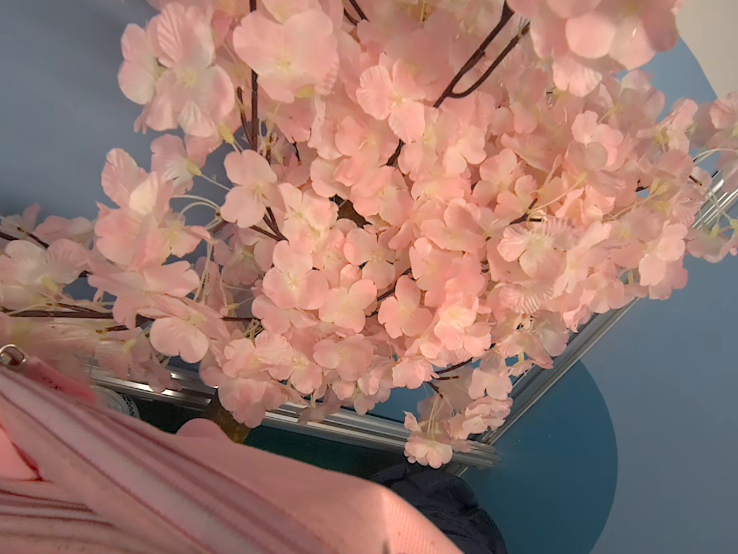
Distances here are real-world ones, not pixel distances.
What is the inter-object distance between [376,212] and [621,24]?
0.156m

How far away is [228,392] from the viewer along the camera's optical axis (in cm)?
29.2

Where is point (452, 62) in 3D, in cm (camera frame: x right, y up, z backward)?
(4.6, 10.8, -24.3)

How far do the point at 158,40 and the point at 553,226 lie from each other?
0.194 metres

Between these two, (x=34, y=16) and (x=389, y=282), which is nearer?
(x=389, y=282)

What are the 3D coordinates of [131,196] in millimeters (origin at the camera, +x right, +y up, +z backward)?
(-102, 32, -194)

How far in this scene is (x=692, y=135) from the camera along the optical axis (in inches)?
11.60

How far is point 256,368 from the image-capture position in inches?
11.26

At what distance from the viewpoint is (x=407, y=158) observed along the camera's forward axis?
26.1 centimetres

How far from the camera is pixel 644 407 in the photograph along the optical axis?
0.580m

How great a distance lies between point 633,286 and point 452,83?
0.550ft

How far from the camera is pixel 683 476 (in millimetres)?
519

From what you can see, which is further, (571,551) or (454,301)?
(571,551)

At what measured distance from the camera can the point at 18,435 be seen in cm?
11.9

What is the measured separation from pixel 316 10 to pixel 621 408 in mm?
630

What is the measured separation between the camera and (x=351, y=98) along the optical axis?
9.16 inches

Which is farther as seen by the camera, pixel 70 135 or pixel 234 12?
pixel 70 135
